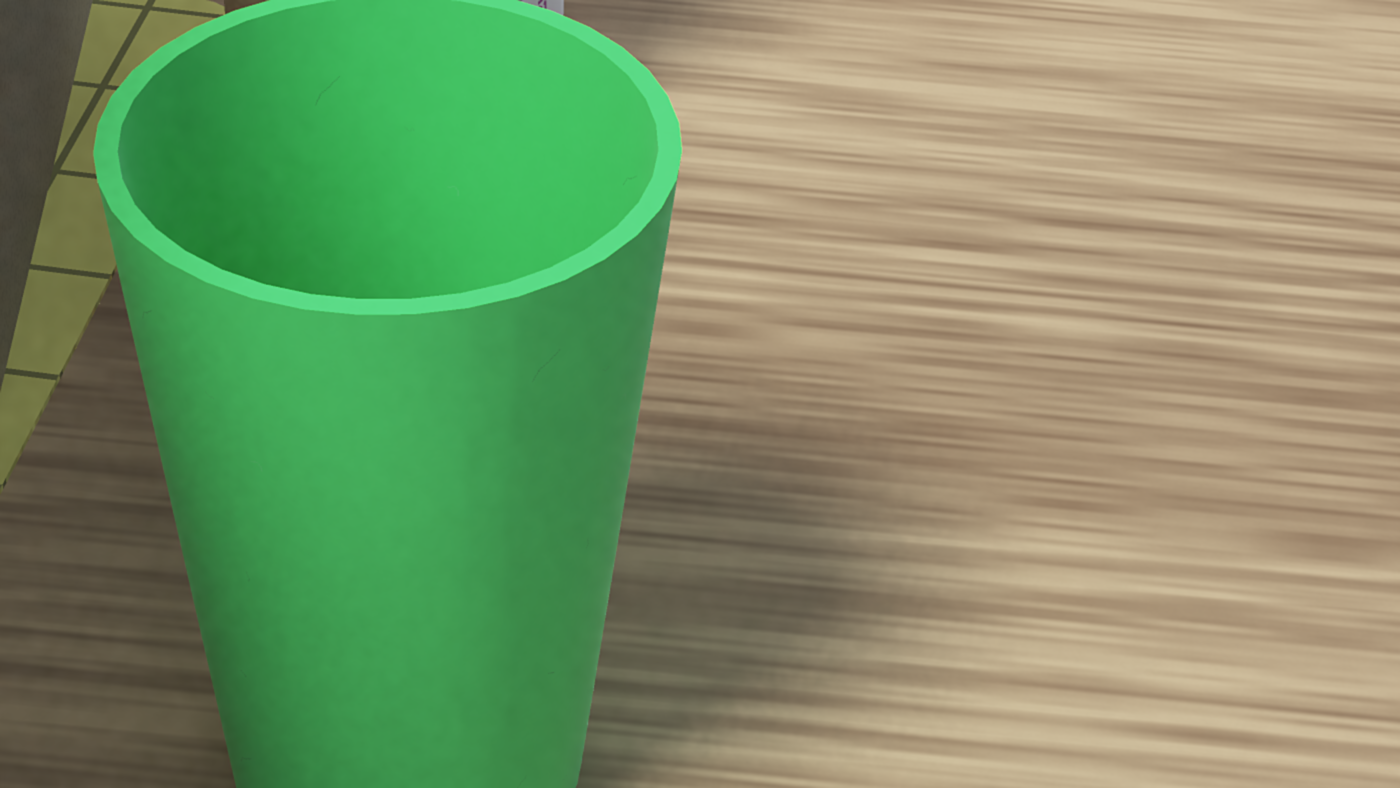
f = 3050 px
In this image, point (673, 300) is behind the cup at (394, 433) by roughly 17.5 centimetres.
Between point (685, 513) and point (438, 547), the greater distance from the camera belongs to point (685, 513).
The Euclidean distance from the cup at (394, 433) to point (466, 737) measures 6.1 centimetres.
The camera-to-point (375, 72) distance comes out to 41.9 centimetres.
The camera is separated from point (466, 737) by 41.6 centimetres.
